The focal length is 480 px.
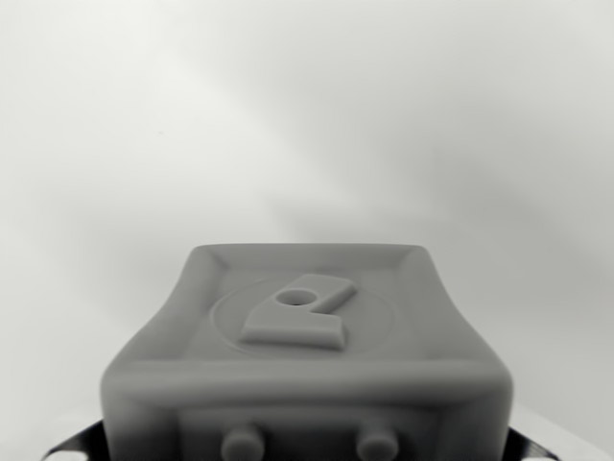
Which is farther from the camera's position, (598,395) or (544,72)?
(598,395)

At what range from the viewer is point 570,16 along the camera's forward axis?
0.511 feet

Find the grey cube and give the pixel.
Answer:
(307, 365)

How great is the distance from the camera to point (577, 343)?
0.613 ft

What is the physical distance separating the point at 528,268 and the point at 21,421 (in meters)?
0.209

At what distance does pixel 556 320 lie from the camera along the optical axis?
0.604ft

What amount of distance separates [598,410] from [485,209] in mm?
97

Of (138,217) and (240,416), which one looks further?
(138,217)

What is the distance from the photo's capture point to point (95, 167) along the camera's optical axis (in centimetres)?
17.1

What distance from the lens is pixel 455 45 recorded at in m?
0.159

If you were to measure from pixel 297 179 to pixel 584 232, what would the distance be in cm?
10.4

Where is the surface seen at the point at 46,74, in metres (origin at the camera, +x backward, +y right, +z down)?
(-0.163, -0.089, -0.053)

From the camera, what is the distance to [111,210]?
0.574ft

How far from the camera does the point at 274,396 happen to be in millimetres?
73

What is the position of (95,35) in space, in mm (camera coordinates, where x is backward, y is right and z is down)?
(-160, -72, -64)

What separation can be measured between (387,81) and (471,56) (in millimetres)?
28

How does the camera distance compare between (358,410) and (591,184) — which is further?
(591,184)

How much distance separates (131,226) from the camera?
0.579 ft
